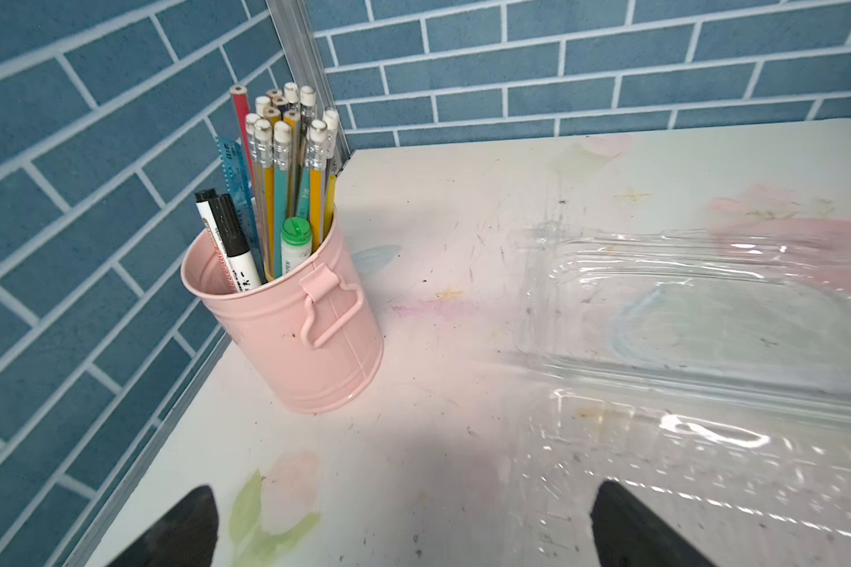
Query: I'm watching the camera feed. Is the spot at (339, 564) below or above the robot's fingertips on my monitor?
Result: below
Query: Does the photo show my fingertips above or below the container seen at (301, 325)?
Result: below
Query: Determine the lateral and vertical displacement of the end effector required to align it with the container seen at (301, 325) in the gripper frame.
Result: left: 5.9 centimeters, down: 3.7 centimeters
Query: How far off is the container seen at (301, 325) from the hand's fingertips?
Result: 13.8 centimeters
